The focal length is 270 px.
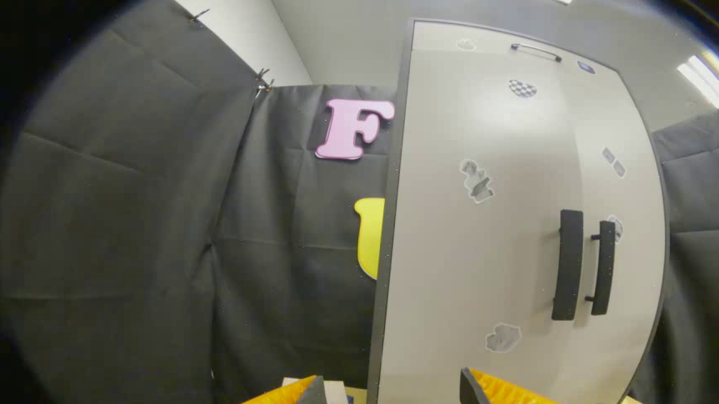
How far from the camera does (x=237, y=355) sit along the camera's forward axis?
0.727m

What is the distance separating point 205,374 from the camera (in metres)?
0.614

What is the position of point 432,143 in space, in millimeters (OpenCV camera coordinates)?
(103, -99, 368)

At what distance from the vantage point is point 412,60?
432 mm

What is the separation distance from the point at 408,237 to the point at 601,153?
37.3 centimetres

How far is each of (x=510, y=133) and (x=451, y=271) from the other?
246 mm

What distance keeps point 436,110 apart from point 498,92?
121mm

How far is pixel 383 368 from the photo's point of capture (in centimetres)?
31.7

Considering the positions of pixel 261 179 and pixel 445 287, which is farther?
pixel 261 179

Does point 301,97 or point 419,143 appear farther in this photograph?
point 301,97

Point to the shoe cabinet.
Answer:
(509, 256)

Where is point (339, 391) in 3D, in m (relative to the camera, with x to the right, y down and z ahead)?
(-0.075, 0.612, 0.586)

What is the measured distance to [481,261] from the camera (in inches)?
12.16

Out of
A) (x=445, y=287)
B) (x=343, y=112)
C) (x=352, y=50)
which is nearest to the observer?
(x=445, y=287)

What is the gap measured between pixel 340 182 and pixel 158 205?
633mm

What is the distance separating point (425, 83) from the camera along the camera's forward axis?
404 mm

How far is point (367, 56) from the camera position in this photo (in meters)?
2.079

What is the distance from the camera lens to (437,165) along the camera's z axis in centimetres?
35.7
